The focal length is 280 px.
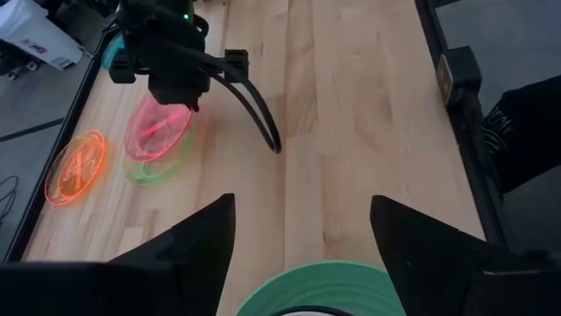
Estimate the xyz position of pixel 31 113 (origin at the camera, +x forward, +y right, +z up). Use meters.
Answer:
(3.322, -2.975, 0.563)

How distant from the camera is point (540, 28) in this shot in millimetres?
1219

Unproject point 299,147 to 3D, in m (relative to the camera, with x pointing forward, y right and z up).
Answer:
(0.372, 0.022, 0.019)

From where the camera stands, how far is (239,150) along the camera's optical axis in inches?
16.03

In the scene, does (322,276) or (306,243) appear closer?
(322,276)

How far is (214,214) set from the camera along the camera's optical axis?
3.30 inches

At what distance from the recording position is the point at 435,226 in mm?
78

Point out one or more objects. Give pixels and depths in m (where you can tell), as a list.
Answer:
- dark cable [264, 110]
- lime plate [162, 160]: 0.461 m

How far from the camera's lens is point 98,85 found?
0.71m

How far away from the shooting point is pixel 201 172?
0.42 m

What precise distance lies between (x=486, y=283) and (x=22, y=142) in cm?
422.7

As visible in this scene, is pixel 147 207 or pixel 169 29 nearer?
pixel 169 29

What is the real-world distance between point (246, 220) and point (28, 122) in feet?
13.55

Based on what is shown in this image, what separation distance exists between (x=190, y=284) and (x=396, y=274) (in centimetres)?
6.2

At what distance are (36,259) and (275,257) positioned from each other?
0.45m

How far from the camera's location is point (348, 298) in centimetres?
26.0

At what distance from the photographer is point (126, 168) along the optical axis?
0.49 metres

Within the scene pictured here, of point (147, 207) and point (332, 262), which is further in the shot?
point (147, 207)
